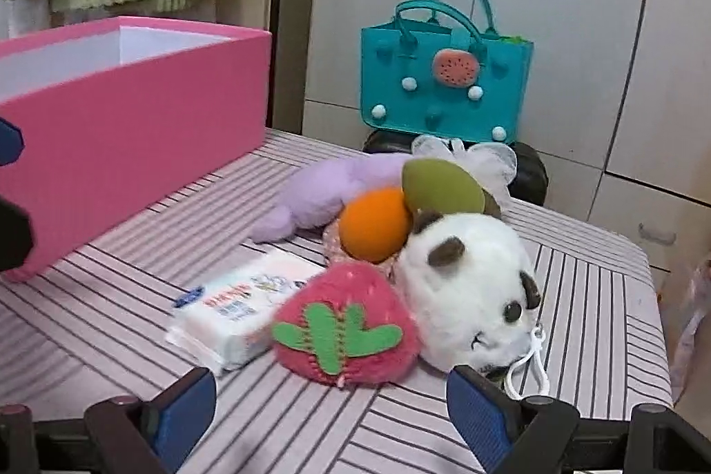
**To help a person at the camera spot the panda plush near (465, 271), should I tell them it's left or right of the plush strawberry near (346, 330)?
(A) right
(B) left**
(A) right

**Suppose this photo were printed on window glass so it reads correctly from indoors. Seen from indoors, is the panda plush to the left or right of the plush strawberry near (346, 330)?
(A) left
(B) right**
(B) right

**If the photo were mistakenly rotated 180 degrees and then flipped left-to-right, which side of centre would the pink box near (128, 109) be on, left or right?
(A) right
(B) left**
(B) left

